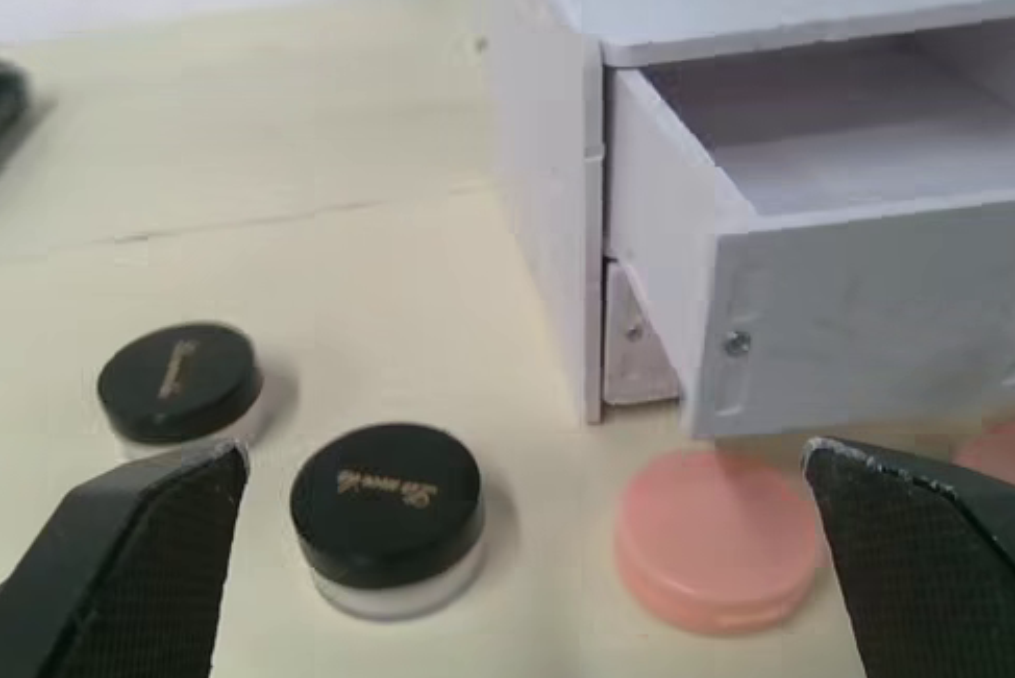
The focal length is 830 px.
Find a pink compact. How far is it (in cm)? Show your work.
Position in the image: (720, 541)
Edge pixels: (617, 518), (815, 568)
Size in the image = sqrt((815 - 617)^2 + (568 - 518)^2) = 204 px
Real size: about 5.2 cm
Distance = focal length * real size / size in the image = 830 * 5.2 / 204 = 21.2 cm
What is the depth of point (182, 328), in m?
0.293
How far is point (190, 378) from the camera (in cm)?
27.4
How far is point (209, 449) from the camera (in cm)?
9.5
